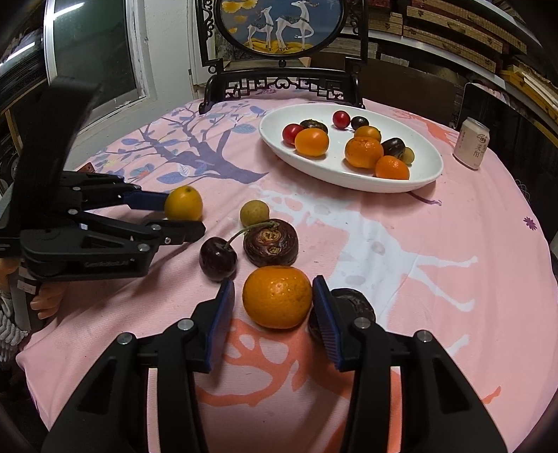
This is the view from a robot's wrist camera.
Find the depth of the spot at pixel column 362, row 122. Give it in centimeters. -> 30.0 cm
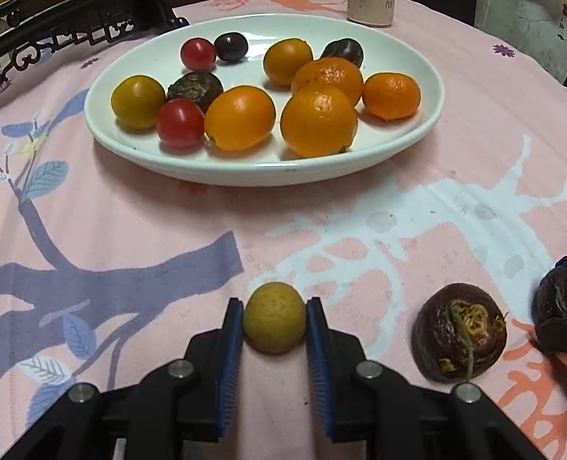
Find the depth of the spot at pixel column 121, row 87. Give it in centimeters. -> 17.7 cm
